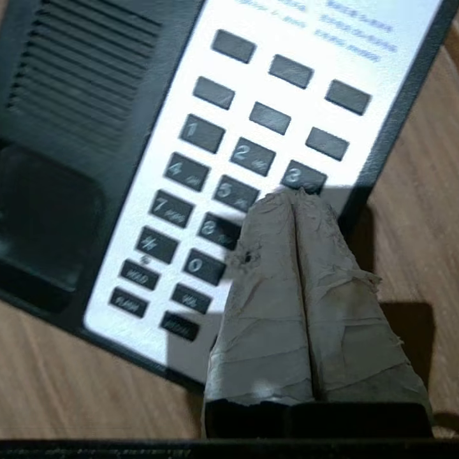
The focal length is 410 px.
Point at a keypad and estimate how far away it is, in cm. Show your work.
Position in the image: (252, 155)
Edges: (234, 148), (270, 164)
Size in pixels = sqrt((270 - 234)**2 + (164 - 148)**2) = 39 px
Actual size ~ 1.4 cm
Depth = focal length * actual size / size in pixels = 410 * 1.4 / 39 = 14.7 cm
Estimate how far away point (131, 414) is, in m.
0.197
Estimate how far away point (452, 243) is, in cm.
18.6
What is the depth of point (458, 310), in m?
0.186
